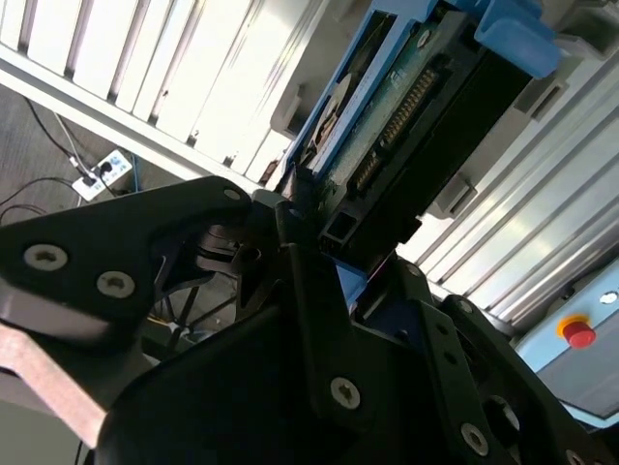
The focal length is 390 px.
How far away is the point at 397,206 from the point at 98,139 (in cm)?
138.1

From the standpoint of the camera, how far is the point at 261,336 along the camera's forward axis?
76mm

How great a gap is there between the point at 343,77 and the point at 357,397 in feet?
0.49

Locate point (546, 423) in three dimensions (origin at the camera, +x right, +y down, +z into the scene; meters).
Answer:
(0.054, 0.043, 0.085)

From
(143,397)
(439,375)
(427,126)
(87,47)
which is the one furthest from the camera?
(87,47)

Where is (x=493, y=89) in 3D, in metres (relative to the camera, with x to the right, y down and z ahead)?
(0.046, -0.035, 0.094)

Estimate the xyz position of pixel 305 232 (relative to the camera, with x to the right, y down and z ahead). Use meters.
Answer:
(-0.001, 0.000, 0.111)

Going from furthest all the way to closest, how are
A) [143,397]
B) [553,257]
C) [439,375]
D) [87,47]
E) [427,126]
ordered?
[553,257]
[87,47]
[427,126]
[439,375]
[143,397]

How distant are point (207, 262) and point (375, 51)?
10.6cm

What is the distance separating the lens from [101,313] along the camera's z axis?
0.06 metres

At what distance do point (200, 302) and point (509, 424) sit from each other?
1.59m

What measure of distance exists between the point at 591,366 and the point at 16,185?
167.9 cm

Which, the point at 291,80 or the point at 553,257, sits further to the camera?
the point at 553,257

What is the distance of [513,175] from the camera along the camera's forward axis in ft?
1.26

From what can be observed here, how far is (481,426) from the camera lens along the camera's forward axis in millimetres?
72

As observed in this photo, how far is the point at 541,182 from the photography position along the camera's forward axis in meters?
0.39

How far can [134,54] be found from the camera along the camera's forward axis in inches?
13.19

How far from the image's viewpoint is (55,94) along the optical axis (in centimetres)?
35.4

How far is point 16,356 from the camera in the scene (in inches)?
2.52

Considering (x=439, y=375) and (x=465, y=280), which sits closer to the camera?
(x=439, y=375)

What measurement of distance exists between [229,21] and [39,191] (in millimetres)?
1373

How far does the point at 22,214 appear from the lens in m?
1.42
